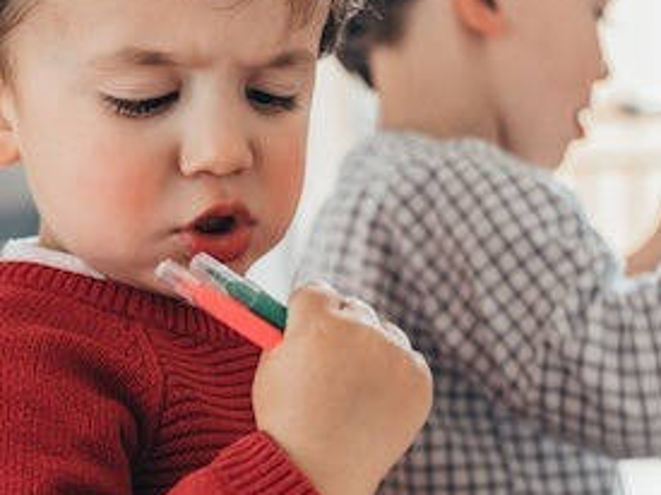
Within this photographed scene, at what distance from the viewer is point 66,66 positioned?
562 millimetres

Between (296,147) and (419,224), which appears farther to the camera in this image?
(419,224)

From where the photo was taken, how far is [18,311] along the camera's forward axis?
57 cm

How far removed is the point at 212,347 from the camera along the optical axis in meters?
0.61

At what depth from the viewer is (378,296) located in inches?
35.2

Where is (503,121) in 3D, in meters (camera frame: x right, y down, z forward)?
(0.12, -0.09, 1.01)

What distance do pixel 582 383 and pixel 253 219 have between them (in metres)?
0.32

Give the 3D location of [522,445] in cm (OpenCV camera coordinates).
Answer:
(12, 12, 91)

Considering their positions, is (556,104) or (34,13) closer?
(34,13)

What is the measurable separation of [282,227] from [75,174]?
3.5 inches

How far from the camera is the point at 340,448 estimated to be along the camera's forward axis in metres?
0.50

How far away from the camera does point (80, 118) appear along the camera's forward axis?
0.56 metres

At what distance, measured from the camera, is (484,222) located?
35.0 inches

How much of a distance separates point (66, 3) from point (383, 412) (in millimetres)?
192

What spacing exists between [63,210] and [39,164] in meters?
0.02

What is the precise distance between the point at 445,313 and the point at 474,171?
0.30ft

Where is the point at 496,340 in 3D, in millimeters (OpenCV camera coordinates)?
(96, 54, 863)

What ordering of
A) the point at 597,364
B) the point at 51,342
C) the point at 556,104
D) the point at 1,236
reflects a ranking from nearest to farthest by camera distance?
the point at 51,342
the point at 597,364
the point at 556,104
the point at 1,236

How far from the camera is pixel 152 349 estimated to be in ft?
1.91

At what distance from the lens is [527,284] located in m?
0.87

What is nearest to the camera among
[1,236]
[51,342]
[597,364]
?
[51,342]

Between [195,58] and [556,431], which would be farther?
[556,431]

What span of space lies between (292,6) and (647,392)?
0.37m
